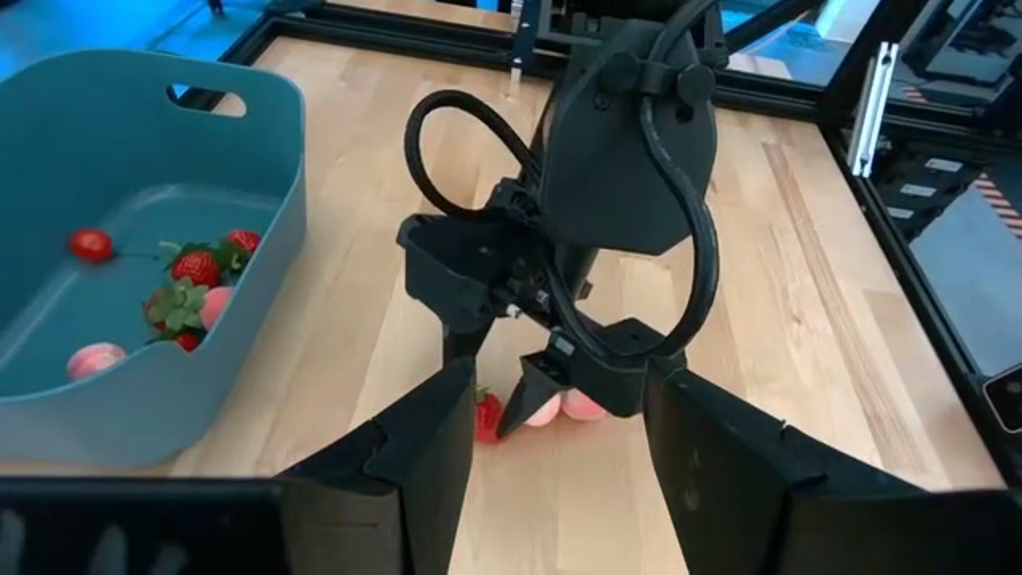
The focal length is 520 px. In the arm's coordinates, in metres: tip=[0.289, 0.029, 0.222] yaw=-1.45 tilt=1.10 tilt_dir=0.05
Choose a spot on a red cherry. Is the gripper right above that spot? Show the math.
Red cherry: at (90, 245)
Where the gripper would land: below the picture
Error right in the picture: about -0.302 m
Error up in the picture: about 0.224 m
Picture right, in the arm's axes = (cos(yaw), sin(yaw)) = (cos(-1.45), sin(-1.45)) = (0.121, -0.993)
Picture up, in the arm's axes = (-sin(yaw), cos(yaw)) = (0.993, 0.121)
Move = error right * picture right + error up * picture up = -0.302 * (0.121, -0.993) + 0.224 * (0.993, 0.121) = (0.186, 0.327) m
Goal = tip + move = (0.289, 0.029) + (0.186, 0.327) = (0.475, 0.356) m
Length of the move = sqrt(0.186^2 + 0.327^2) = 0.376 m
Lined up (within 0.02 m)? 0.376 >= 0.02, so no
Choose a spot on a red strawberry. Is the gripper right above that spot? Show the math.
Red strawberry: at (487, 404)
Where the gripper would land: below the picture
Error right in the picture: about -0.003 m
Error up in the picture: about 0.115 m
Picture right, in the arm's axes = (cos(yaw), sin(yaw)) = (cos(-1.45), sin(-1.45)) = (0.121, -0.993)
Picture up, in the arm's axes = (-sin(yaw), cos(yaw)) = (0.993, 0.121)
Move = error right * picture right + error up * picture up = -0.003 * (0.121, -0.993) + 0.115 * (0.993, 0.121) = (0.114, 0.017) m
Goal = tip + move = (0.289, 0.029) + (0.114, 0.017) = (0.403, 0.046) m
Length of the move = sqrt(0.114^2 + 0.017^2) = 0.115 m
Lined up (within 0.02 m)? 0.115 >= 0.02, so no
